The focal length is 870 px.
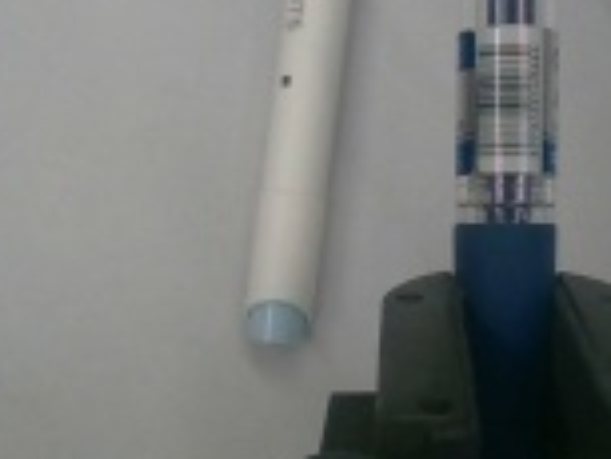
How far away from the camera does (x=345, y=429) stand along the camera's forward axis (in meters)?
0.078

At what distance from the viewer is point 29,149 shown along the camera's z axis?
18.1cm

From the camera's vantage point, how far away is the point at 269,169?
6.53 inches

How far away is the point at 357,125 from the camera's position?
6.88 inches

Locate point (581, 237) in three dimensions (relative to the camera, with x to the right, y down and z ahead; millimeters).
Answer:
(55, 2, 167)

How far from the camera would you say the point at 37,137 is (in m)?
0.182

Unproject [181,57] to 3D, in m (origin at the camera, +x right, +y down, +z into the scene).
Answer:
(-0.024, -0.034, 0.180)

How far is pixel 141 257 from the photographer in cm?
17.6

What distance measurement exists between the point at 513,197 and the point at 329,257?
9.2 centimetres

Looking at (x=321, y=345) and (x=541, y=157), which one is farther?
(x=321, y=345)

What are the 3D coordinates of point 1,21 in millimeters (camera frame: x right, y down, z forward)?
(-60, -41, 185)

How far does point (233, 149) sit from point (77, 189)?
0.032 metres

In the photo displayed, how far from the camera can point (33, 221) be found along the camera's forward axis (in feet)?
0.589

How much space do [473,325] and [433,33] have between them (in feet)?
0.339

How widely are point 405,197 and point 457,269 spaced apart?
3.38 inches

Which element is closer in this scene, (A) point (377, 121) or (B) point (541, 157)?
(B) point (541, 157)

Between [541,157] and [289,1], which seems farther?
[289,1]

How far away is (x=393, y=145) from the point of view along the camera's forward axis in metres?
0.173

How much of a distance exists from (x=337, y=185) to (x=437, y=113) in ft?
0.080

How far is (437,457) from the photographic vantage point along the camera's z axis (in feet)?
0.215

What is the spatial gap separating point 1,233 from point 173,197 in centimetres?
3.5
